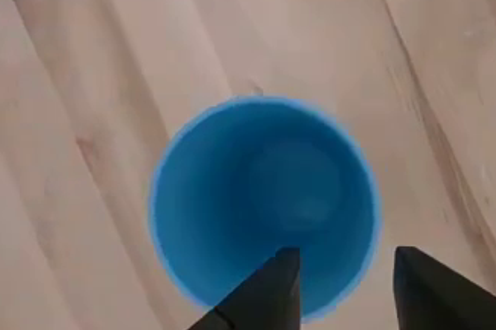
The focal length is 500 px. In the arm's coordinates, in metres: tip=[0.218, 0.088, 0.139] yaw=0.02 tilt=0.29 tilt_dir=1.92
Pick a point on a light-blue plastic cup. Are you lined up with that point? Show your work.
Light-blue plastic cup: pixel (263, 204)
Where the gripper would land: (356, 213)
Offset right in the picture ≈ -0.050 m
Offset up in the picture ≈ -0.008 m
Picture right, in the arm's axes = (cos(yaw), sin(yaw)) = (cos(0.02), sin(0.02)) = (1.000, 0.020)
Picture up, in the arm's axes = (-sin(yaw), cos(yaw)) = (-0.020, 1.000)
Move = offset right × picture right + offset up × picture up = -0.050 × (1.000, 0.020) + (-0.008) × (-0.020, 1.000) = (-0.050, -0.009) m
New position = tip + move = (0.218, 0.088) + (-0.050, -0.009) = (0.168, 0.079) m
Length of the move = √((-0.050)² + (-0.009)²) = 0.051 m
Lined up (within 0.02 m)? 0.051 ≥ 0.02, so no
